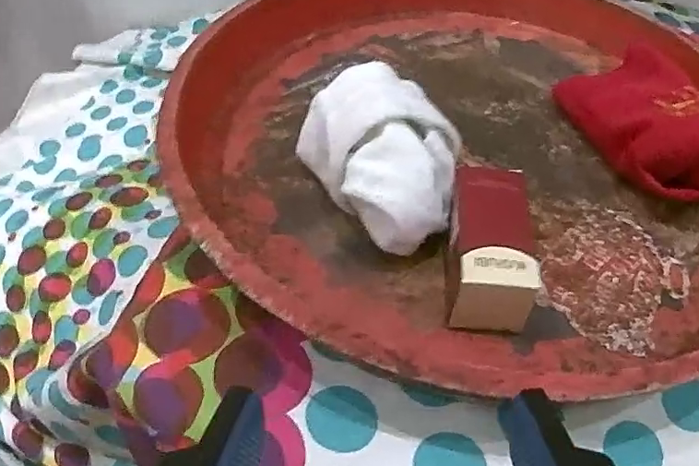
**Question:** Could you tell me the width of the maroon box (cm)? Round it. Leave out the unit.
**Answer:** 3

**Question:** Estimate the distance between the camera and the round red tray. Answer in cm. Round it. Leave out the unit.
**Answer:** 23

